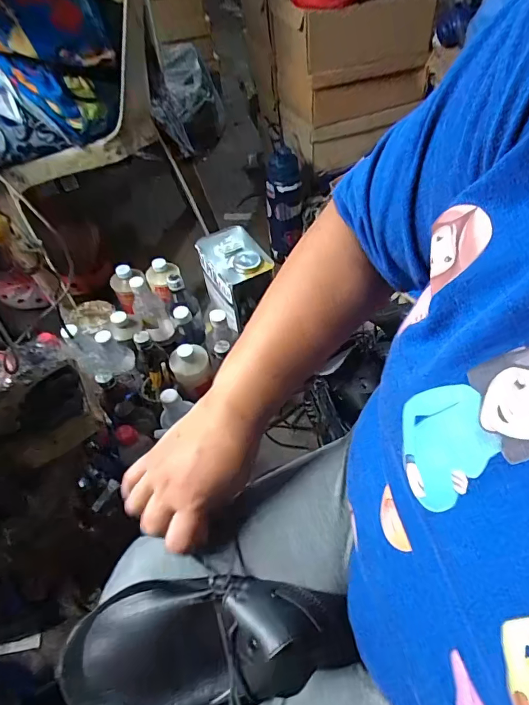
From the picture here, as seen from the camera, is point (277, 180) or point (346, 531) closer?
point (346, 531)

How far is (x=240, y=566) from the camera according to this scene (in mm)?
338

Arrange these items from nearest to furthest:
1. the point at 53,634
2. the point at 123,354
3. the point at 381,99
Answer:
the point at 53,634, the point at 123,354, the point at 381,99

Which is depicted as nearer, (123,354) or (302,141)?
(123,354)

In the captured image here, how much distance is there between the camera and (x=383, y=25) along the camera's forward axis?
93.5 centimetres

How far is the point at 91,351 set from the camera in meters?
0.837

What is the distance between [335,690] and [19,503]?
0.434 meters

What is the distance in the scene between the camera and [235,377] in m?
0.344

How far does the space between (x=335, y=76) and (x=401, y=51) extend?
18.3cm

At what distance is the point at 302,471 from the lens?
38.2 cm

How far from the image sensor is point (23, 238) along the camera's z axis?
54.4 centimetres

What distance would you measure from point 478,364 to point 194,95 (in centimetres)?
156.7

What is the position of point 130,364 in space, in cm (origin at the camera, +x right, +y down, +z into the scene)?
(-26.3, 3.1, 90.6)

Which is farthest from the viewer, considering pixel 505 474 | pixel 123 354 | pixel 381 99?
pixel 381 99

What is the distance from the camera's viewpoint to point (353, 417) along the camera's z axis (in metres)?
0.685

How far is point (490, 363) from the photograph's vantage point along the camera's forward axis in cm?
16.9

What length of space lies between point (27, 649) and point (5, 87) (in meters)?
0.860

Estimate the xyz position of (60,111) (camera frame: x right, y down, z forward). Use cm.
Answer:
(-31.8, -38.0, 76.9)

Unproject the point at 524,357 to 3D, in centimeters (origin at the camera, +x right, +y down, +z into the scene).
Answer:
(10.6, 0.3, 16.0)

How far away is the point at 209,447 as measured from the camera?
1.101ft

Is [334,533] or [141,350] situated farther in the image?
[141,350]

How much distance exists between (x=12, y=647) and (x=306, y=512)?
2.103 ft

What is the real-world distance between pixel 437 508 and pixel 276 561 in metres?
0.201
